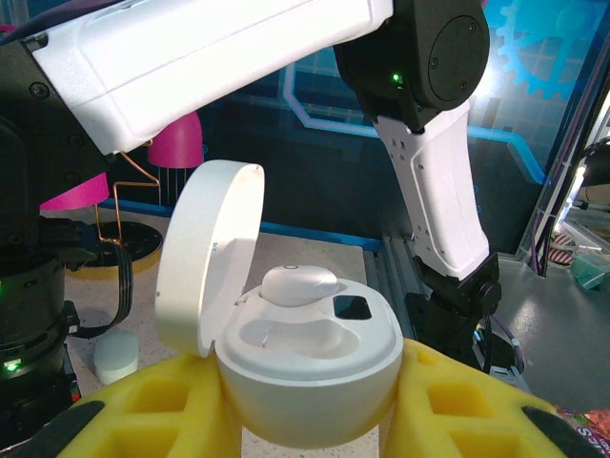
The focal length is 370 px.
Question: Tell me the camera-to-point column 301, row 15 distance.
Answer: 7.8 in

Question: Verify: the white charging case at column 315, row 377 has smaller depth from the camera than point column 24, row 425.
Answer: Yep

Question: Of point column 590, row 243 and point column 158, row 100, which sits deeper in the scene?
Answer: Point column 590, row 243

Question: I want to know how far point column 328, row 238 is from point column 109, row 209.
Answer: 17.2 in

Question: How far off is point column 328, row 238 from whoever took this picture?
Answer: 30.2 in

